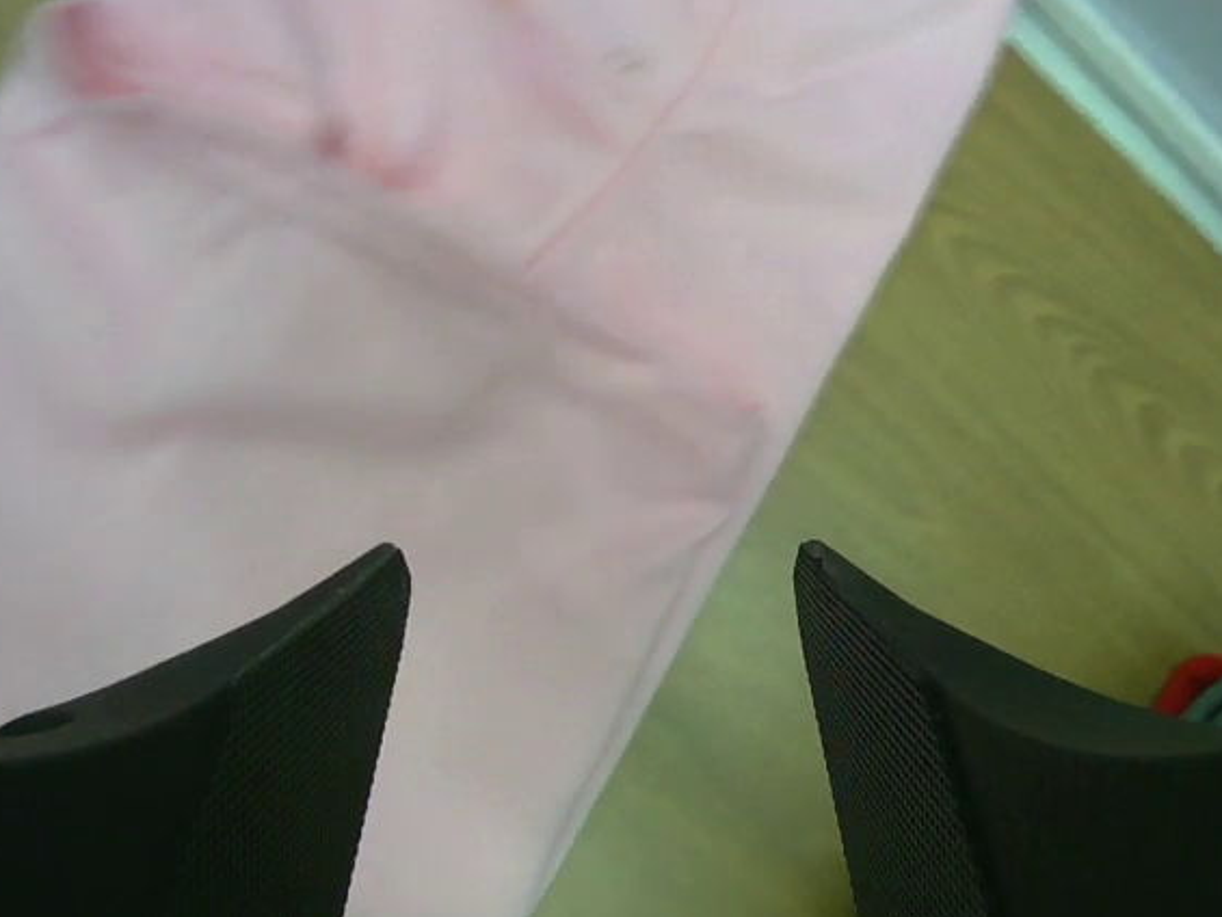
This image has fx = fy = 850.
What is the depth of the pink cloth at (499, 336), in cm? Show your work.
Physical size ≈ 25.2 cm
Endpoints: (3, 83), (769, 475)
Size in the image = √((769 − 3)² + (475 − 83)²) = 860 px
Distance = focal length × physical size / size in the image = 850 × 25.2 / 860 = 24.9 cm
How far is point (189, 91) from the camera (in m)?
0.24
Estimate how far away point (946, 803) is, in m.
0.08
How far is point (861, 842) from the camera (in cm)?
10.4
